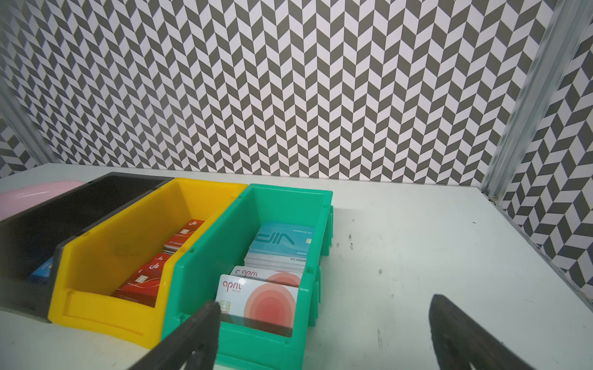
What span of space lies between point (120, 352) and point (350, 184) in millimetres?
423

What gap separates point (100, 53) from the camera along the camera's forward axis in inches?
17.73

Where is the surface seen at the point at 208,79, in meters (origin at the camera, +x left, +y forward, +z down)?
(0.234, 0.447, -0.234)

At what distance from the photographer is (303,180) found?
1.672ft

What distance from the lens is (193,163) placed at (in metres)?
0.550

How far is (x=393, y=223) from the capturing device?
0.359 metres

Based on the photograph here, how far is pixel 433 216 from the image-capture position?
37.4cm

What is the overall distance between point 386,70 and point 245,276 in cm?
41.1

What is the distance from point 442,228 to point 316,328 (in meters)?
0.261

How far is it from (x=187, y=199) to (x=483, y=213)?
19.95 inches

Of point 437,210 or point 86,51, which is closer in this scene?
point 437,210

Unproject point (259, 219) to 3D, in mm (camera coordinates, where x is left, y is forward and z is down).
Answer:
(85, 314, 36)

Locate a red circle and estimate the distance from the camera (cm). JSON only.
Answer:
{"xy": [259, 304], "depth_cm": 20.4}

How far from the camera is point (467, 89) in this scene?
1.273 ft

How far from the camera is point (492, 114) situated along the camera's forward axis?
0.398 meters

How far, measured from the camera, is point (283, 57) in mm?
409

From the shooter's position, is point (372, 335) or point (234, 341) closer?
point (234, 341)

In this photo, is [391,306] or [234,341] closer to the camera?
[234,341]
